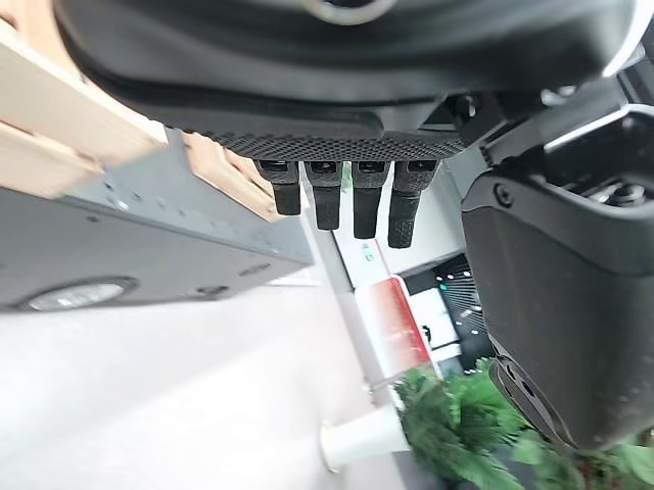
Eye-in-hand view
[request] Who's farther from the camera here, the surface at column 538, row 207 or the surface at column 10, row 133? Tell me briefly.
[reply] The surface at column 10, row 133 is more distant.
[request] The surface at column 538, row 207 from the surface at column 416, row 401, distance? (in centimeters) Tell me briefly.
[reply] roughly 158.9 cm
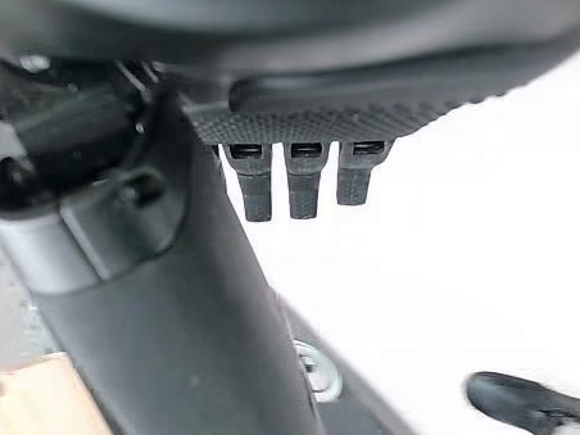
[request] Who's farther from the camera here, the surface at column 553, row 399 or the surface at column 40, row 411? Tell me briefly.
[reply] The surface at column 553, row 399 is more distant.
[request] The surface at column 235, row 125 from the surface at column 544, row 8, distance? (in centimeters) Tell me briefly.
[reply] roughly 4.6 cm
